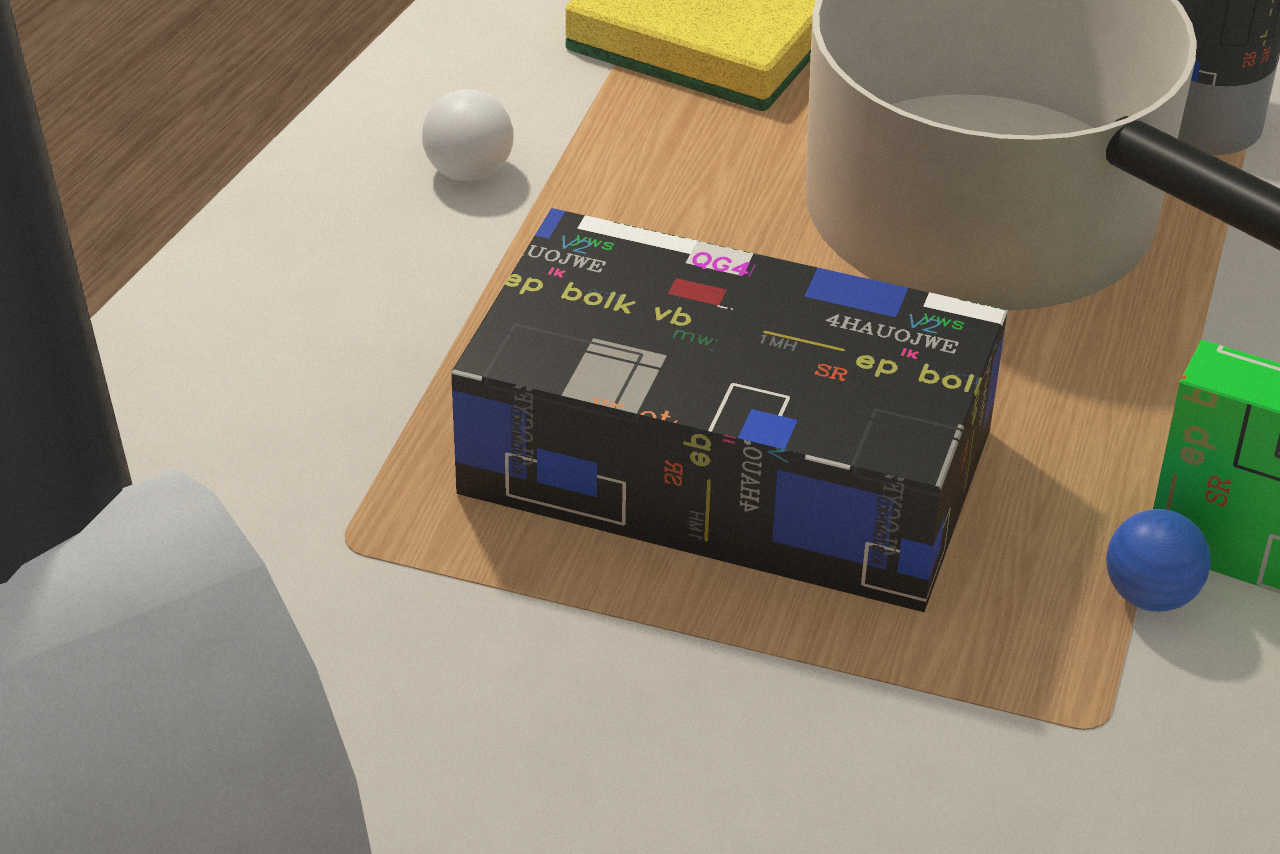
Operator: Camera distance of the sponge seen at x=699, y=42 in centimetres?
Robot: 124.2
Operator: how far apart the sponge seen at x=699, y=42 and the box seen at x=729, y=405
Give it in centimetres.
Robot: 31.5
Operator: Estimate how far from the lens the pot seen at x=1003, y=187 is. Give it in centimetres.
Robot: 108.7
